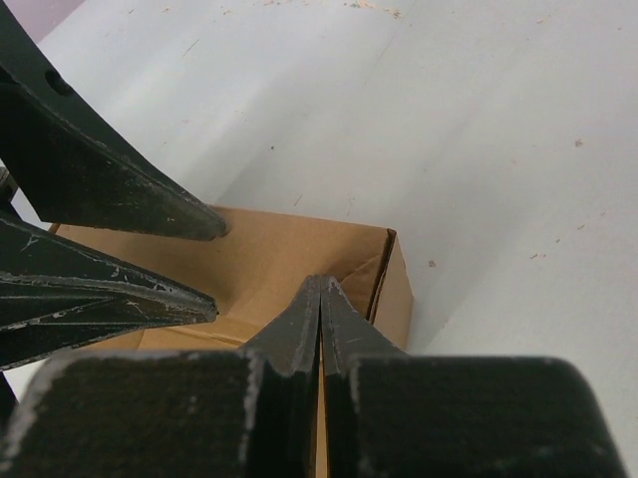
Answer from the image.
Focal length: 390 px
### From where the camera is, is point (323, 122) the more distant one compared to the box located at (279, 249)?
yes

### Report the point-to-point distance between the box located at (279, 249) and point (575, 430).
13.9 cm

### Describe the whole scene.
Dark gripper fingers reach in from the left over a plain brown box, and another dark gripper part fills the bottom of the view. Behind them is a pale surface with small brownish specks and soft shadows.

### Not the pixel distance, the real one: how far is point (361, 56) from point (225, 41)?
14.7 cm

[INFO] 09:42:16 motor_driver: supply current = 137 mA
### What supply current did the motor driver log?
The motor driver logged a supply current of 137 mA.

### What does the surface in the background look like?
It is a pale, whitish surface dotted with small specks of debris.

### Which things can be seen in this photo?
A brown box, dark gripper parts, and small scattered specks are in view.

